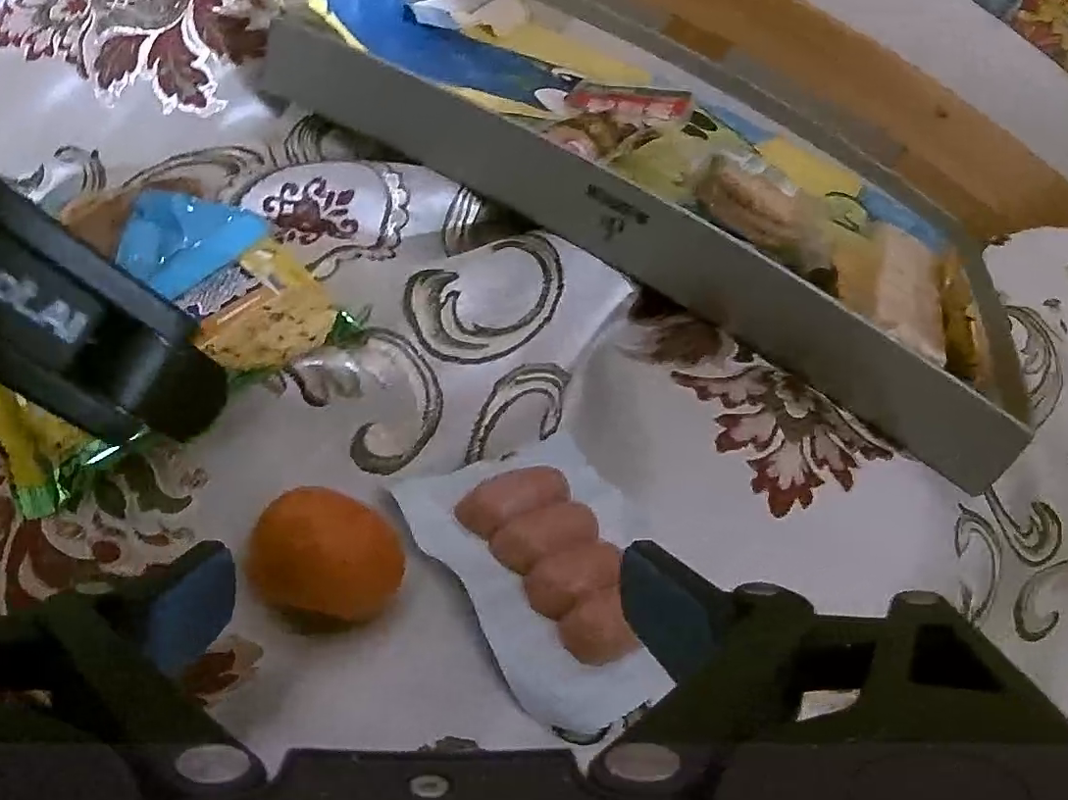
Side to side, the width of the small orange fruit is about 4 cm.
